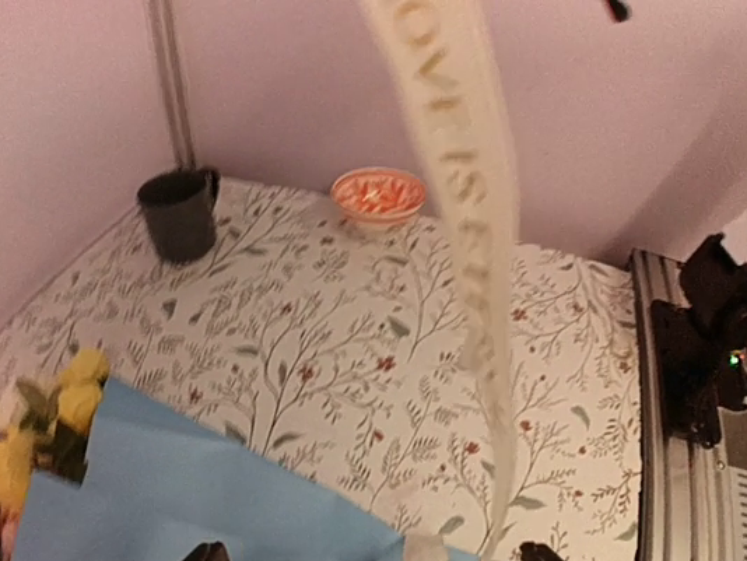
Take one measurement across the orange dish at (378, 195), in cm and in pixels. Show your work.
Actual span ≈ 11.5 cm
Edge pixels: (332, 197), (425, 197)
Apparent span = 425 − 332 = 93 px
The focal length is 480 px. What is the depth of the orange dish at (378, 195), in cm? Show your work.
Distance = focal length × actual span ÷ apparent span = 480 × 11.5 ÷ 93 = 59.4 cm
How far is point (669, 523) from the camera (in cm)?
32.9
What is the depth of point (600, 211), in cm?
58.9
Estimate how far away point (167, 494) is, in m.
0.290
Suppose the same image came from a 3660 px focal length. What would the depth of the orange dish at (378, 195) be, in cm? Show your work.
Distance = focal length × actual span ÷ apparent span = 3660 × 11.5 ÷ 93 = 452.6 cm
